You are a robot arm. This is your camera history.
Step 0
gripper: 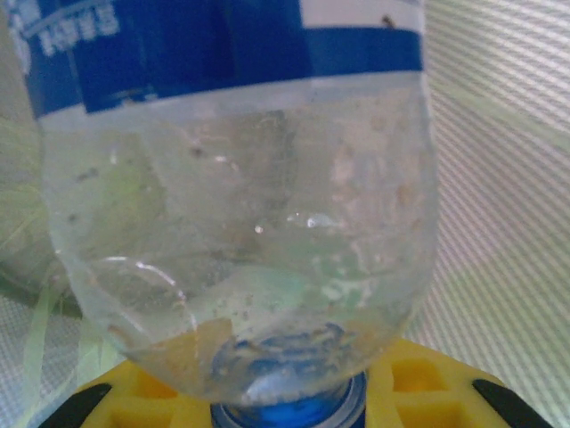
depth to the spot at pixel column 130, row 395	60 millimeters.
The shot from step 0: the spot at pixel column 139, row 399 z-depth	60 millimeters.
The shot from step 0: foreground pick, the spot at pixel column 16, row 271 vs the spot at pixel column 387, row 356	The spot at pixel column 387, row 356.
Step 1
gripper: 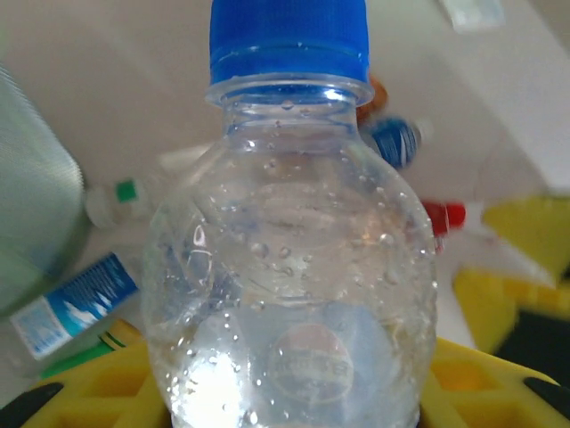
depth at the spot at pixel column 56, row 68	408 millimeters.
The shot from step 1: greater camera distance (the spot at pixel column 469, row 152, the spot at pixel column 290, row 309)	The spot at pixel column 469, row 152.
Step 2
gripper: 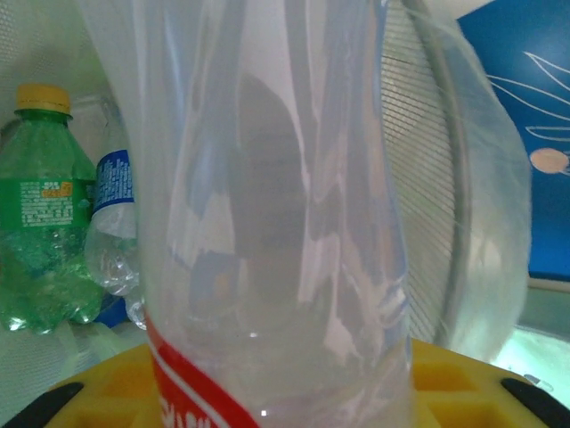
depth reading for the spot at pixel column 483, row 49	345 millimeters.
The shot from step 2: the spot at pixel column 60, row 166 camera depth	223 millimeters.
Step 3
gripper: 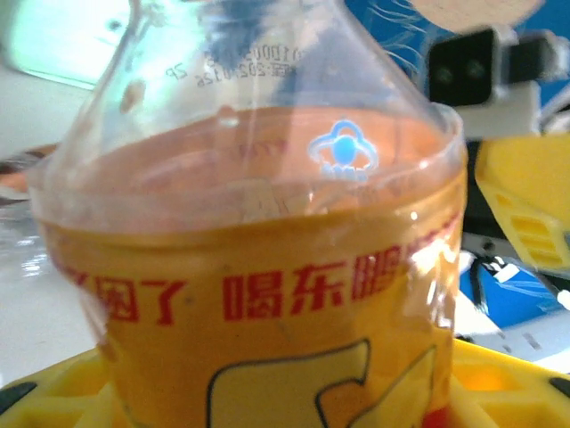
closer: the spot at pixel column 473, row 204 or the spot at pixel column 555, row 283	The spot at pixel column 473, row 204.
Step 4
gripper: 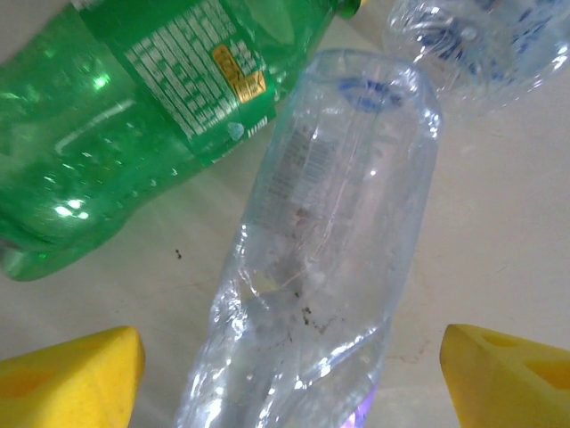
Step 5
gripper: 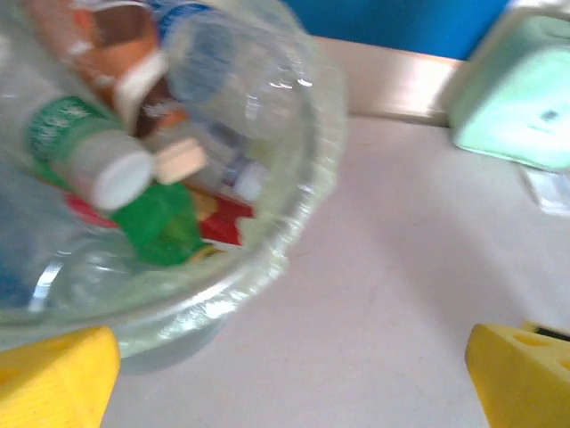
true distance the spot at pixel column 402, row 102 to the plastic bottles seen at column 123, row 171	634 millimeters.
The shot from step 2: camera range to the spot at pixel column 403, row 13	169 millimeters.
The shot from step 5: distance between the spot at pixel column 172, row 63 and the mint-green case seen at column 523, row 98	588 millimeters.
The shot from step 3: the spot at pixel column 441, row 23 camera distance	595 millimeters.
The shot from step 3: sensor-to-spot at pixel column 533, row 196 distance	108 millimeters.
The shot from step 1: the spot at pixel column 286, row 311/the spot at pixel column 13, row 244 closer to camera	The spot at pixel column 286, row 311.
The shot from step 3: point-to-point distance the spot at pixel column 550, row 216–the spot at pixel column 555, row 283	192 millimeters.
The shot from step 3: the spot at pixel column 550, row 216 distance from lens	107 millimeters.
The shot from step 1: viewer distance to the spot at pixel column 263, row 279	65 millimeters.
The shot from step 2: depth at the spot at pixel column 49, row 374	210 millimeters.
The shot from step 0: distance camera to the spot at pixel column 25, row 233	213 millimeters.
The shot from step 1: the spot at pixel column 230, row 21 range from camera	77 millimeters.
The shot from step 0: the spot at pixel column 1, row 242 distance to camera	208 millimeters.
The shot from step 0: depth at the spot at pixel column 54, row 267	224 millimeters.
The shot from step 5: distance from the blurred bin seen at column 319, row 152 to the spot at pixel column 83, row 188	127 millimeters.
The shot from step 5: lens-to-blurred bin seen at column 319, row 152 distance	209 millimeters.
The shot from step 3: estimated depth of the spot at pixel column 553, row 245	117 millimeters.
